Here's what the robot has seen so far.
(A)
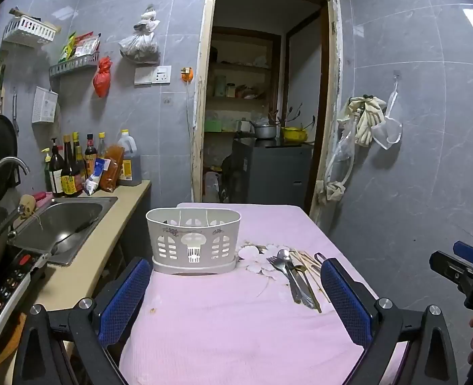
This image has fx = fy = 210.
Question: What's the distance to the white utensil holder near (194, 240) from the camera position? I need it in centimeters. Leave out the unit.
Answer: 37.3

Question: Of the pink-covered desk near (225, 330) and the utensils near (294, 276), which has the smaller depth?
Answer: pink-covered desk

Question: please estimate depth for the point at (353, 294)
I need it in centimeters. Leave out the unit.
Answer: 6.9

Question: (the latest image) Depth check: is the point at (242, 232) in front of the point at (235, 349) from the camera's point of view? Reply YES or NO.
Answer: NO

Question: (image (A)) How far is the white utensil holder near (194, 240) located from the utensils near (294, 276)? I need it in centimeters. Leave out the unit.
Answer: 23.1

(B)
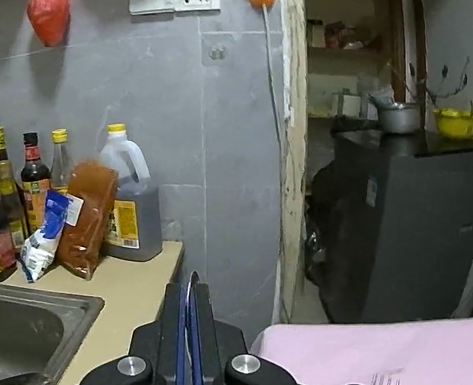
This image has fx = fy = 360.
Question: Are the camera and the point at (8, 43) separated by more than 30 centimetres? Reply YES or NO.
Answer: YES

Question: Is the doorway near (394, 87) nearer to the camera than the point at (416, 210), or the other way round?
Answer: point at (416, 210)

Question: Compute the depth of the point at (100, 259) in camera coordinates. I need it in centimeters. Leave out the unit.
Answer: 64.1

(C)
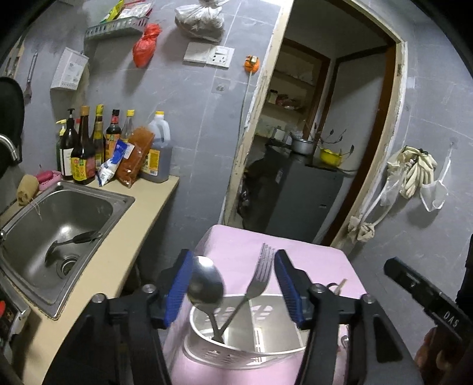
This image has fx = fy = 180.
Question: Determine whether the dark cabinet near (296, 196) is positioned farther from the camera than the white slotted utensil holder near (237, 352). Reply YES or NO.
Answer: YES

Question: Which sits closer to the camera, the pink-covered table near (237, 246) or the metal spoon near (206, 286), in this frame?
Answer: metal spoon

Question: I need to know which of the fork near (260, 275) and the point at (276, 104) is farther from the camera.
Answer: point at (276, 104)

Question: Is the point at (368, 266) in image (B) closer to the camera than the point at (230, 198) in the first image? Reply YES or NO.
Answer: YES

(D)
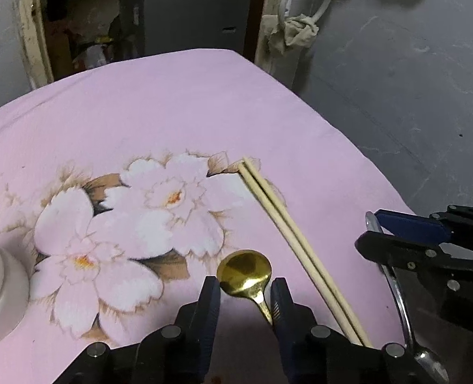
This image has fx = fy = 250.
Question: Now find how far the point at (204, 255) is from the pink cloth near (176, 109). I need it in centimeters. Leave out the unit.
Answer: 15.9

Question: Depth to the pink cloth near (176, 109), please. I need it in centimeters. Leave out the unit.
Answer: 23.4

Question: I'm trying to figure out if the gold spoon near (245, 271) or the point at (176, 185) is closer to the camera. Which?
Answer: gold spoon near (245, 271)

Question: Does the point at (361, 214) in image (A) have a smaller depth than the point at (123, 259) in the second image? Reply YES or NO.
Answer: NO

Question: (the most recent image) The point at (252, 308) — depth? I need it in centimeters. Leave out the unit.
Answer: 11.5

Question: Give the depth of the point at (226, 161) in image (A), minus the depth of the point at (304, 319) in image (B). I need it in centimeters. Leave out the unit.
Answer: 32.6

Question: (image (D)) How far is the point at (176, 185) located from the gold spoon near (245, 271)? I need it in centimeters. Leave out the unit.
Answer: 7.9

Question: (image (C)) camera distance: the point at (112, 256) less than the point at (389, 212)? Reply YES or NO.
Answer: YES

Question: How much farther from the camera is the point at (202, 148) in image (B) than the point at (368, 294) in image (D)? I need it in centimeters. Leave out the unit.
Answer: 55.3

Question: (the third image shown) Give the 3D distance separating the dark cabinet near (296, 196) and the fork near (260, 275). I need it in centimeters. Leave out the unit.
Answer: 107.3

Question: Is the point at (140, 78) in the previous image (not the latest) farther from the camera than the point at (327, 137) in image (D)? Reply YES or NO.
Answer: YES

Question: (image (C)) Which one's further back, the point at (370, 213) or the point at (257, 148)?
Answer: point at (257, 148)

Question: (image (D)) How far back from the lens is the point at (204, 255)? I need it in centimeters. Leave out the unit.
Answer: 13.5

